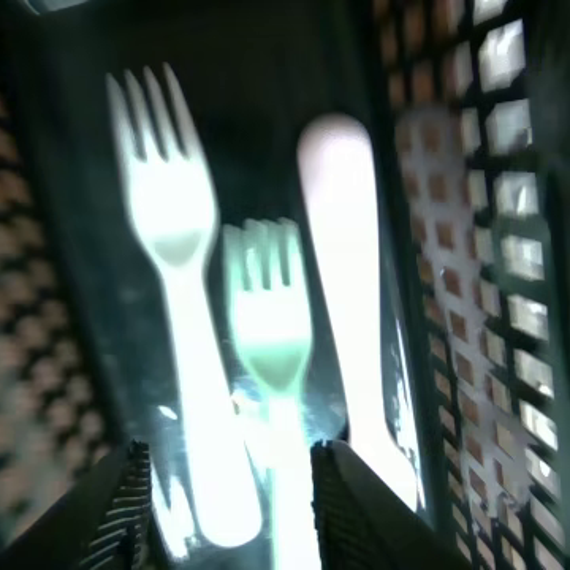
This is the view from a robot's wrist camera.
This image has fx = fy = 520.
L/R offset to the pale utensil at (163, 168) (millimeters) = left 17
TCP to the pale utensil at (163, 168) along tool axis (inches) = 3.4
